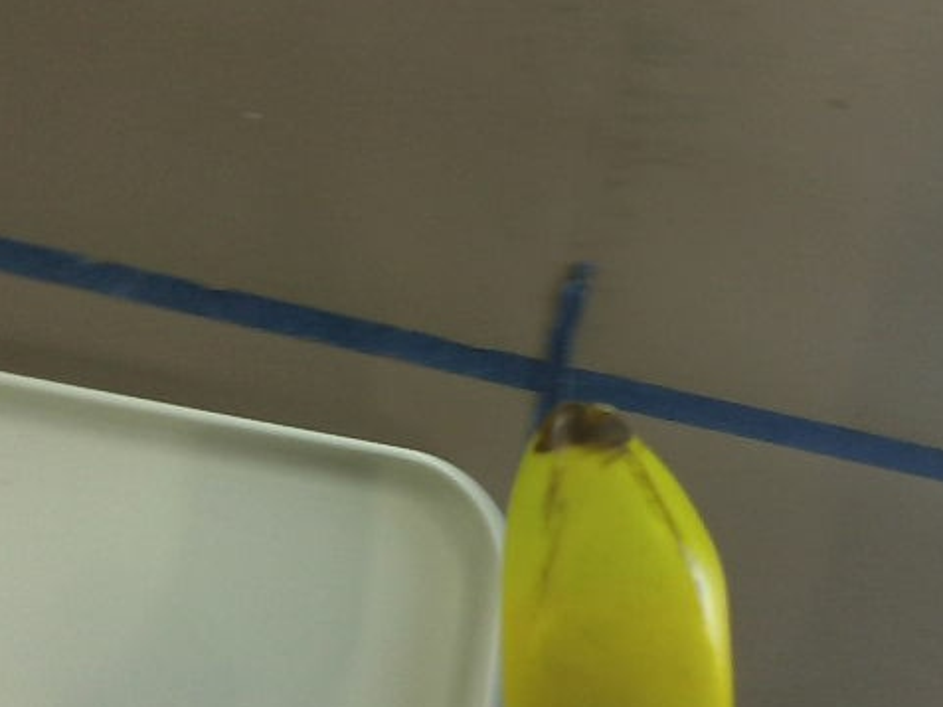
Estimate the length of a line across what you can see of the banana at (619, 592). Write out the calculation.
True span ≈ 3.5 cm
Endpoints: (505, 592), (724, 592)
Span in the image = 724 - 505 = 219 px
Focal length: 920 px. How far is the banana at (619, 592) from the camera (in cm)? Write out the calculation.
Distance = focal length · true span / span in the image = 920 · 3.5 / 219 = 14.7 cm
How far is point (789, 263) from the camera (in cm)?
31.9
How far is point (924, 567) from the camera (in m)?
0.321
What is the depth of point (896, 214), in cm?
33.1
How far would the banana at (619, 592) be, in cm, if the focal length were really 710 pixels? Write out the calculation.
Distance = focal length · true span / span in the image = 710 · 3.5 / 219 = 11.3 cm
